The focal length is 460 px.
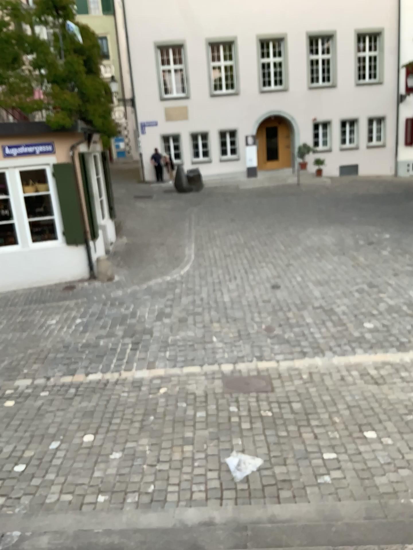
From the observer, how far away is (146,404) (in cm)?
488

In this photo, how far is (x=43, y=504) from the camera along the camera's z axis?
3496mm

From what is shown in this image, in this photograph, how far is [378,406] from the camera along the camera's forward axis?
14.9ft

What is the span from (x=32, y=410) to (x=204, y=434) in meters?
1.90

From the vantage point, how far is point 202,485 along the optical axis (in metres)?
3.67

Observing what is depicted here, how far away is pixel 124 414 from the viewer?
474 cm

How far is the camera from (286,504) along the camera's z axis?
3.32 meters

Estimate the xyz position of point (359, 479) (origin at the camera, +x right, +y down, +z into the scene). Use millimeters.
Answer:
(1192, 1617, 3650)

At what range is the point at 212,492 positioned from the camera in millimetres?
3592

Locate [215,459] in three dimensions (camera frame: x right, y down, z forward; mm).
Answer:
(66, 1596, 3977)

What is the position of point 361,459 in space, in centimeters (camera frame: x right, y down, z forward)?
(128, 156, 388)

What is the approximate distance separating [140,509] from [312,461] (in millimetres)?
1467

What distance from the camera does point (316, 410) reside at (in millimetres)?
4570

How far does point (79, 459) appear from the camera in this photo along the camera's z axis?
410 cm
